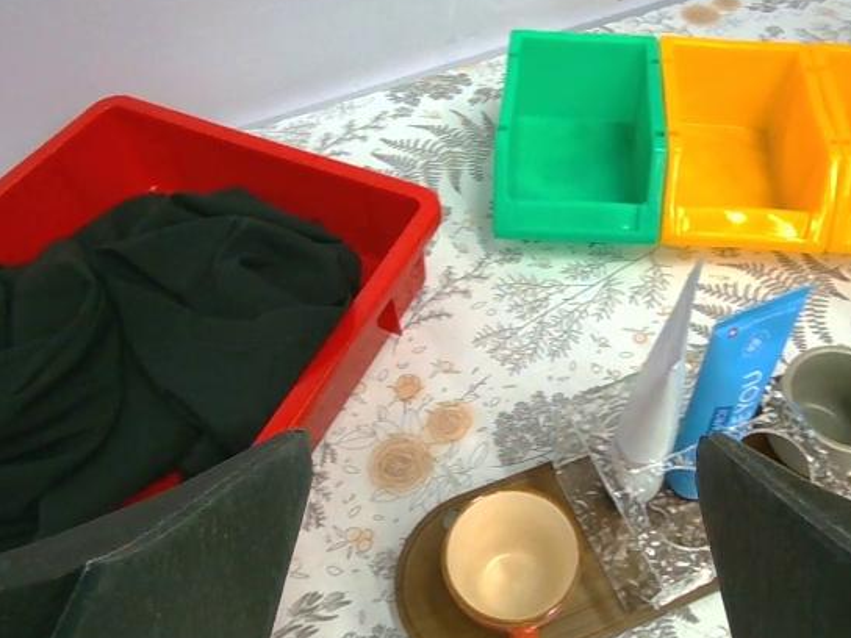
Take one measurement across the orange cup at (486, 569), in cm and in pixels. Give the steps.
Real size ≈ 5.8 cm
Edges: (442, 552), (563, 600)
Size in pixels = √((563 - 442)² + (600 - 552)²) = 130 px
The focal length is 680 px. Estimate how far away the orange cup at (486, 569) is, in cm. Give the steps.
Distance = focal length × real size / size in pixels = 680 × 5.8 / 130 = 30.3 cm
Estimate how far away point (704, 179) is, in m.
0.559
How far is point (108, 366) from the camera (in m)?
0.393
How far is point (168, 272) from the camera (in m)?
0.414
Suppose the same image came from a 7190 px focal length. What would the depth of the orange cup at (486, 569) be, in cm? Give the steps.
Distance = focal length × real size / size in pixels = 7190 × 5.8 / 130 = 320.8 cm
